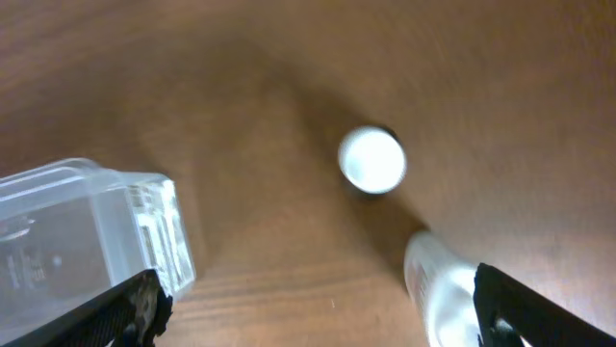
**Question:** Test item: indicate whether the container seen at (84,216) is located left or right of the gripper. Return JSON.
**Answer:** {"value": "left"}

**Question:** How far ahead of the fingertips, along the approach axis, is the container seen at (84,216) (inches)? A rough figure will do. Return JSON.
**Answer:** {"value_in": 8}

